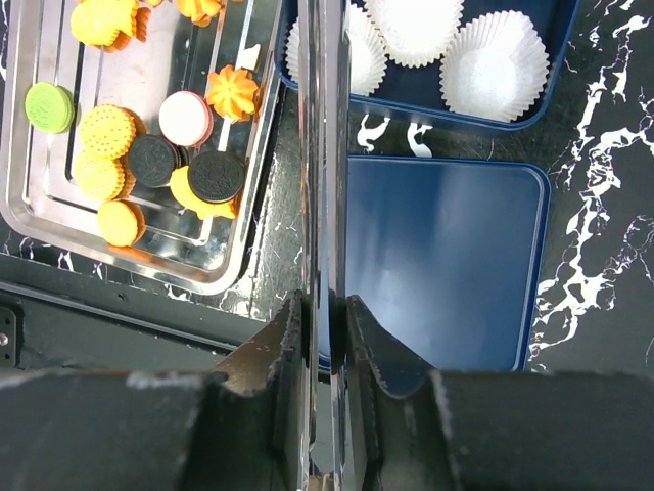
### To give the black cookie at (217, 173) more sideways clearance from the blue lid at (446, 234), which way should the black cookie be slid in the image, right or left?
left

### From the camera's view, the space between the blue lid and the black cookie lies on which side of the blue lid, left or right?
left

